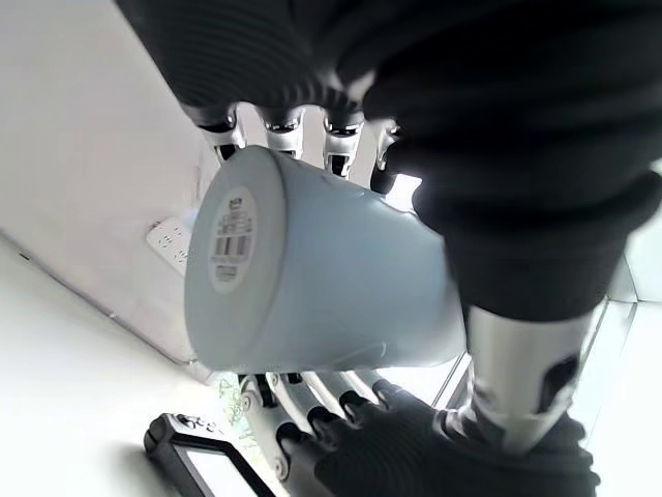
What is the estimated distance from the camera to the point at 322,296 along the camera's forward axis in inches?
3.33

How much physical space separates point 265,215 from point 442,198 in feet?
0.146

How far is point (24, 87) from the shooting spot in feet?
1.752

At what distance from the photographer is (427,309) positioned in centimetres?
9.7

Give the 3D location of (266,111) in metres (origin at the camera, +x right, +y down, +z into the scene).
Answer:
(-0.025, -0.053, 0.111)

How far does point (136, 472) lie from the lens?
28.7 centimetres

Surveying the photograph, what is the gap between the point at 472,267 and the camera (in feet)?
0.236

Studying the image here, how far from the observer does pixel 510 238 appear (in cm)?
6.3

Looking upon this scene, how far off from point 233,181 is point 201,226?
0.020 meters

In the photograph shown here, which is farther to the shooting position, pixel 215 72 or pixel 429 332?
pixel 429 332

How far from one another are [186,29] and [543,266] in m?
0.087

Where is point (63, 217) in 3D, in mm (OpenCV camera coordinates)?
(-485, -85, 569)

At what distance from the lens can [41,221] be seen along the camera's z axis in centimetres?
55.4

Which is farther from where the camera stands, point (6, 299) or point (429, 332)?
point (6, 299)

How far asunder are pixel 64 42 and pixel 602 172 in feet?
2.697

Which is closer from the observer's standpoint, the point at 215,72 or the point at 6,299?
the point at 215,72

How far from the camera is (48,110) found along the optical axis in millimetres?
553
